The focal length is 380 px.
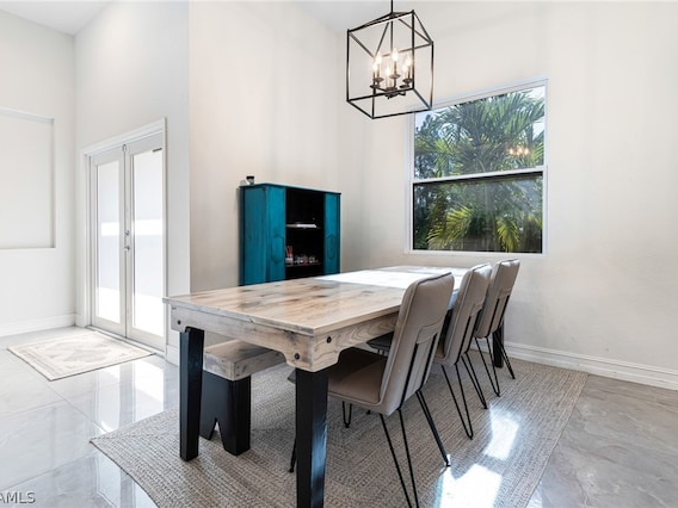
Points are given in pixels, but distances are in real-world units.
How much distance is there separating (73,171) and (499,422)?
523 centimetres

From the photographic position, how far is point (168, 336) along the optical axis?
3.35 metres

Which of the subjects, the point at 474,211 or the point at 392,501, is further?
the point at 474,211

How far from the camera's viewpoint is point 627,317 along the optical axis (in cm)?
298

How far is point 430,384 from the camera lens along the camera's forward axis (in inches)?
112

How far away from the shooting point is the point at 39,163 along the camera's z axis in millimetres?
4411

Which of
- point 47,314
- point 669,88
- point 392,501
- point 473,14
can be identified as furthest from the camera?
point 47,314

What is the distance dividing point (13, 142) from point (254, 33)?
307cm

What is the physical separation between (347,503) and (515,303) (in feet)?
8.41

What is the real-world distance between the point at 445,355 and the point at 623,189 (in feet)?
7.01

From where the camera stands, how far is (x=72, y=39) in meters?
4.55

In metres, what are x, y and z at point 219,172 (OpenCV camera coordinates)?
(-1.04, -0.71, 3.24)

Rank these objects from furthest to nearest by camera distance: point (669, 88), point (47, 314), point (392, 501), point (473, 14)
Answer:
point (47, 314)
point (473, 14)
point (669, 88)
point (392, 501)

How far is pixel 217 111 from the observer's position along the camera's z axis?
3.23 meters

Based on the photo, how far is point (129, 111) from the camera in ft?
12.1

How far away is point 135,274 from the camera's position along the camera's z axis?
3.81 meters

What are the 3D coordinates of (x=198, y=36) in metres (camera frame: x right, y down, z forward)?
(-1.15, -1.79, 3.06)

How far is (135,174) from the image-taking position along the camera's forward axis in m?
3.78

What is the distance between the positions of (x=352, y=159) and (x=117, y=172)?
8.58 feet

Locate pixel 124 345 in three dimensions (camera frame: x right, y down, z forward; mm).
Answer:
(-2182, 929, 3786)

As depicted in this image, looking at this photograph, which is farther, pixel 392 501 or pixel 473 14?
pixel 473 14

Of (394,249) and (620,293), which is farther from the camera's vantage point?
(394,249)

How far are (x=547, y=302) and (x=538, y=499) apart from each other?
207cm
